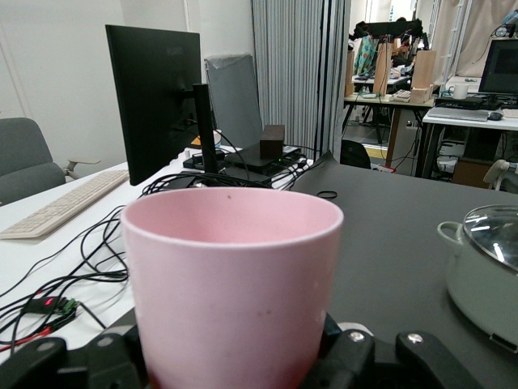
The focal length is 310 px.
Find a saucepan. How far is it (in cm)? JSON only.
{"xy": [482, 263], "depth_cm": 45.5}
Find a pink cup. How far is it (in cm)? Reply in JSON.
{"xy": [232, 263], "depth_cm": 9.6}
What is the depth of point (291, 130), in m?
2.48
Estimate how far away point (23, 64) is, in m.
1.82
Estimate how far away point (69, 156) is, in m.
2.15
